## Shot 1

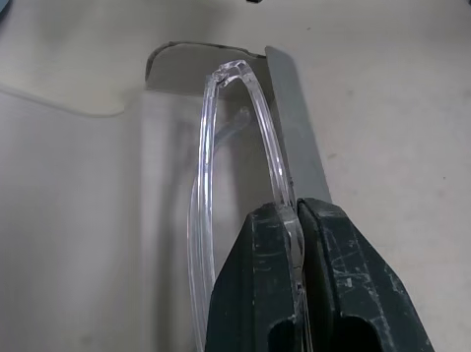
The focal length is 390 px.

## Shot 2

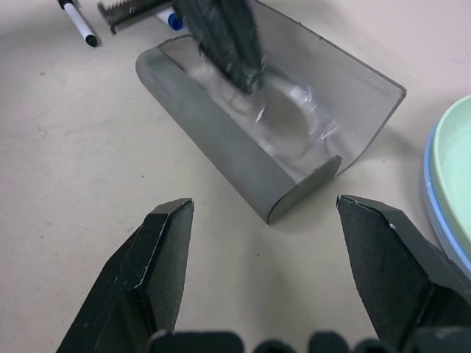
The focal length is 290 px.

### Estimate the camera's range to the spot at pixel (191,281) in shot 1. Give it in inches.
4.2 in

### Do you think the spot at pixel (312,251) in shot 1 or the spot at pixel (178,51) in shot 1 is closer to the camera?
The spot at pixel (312,251) in shot 1

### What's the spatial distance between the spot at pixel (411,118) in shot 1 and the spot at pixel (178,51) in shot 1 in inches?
3.5 in

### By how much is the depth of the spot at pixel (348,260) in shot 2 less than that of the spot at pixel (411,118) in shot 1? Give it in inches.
1.7 in

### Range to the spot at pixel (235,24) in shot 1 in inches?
6.5 in

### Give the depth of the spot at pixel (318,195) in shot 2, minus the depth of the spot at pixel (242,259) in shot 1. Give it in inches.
2.0 in

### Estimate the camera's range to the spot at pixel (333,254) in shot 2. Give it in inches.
3.9 in

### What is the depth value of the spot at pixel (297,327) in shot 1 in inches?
2.3 in

